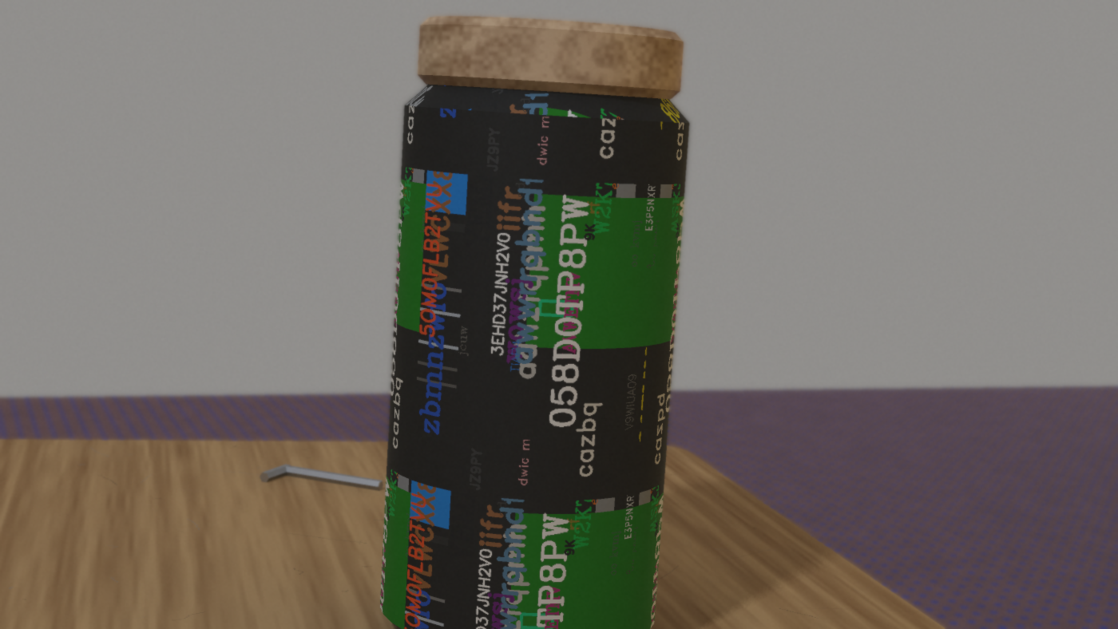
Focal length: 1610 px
The distance from the hex key at (x=321, y=476) to the jar at (x=533, y=325) is 197mm.
As the crow flies, the surface at (x=663, y=579) to the surface at (x=753, y=461) is 3924mm.
distance from the surface at (x=769, y=496) to the surface at (x=646, y=361) is roughly 3643mm
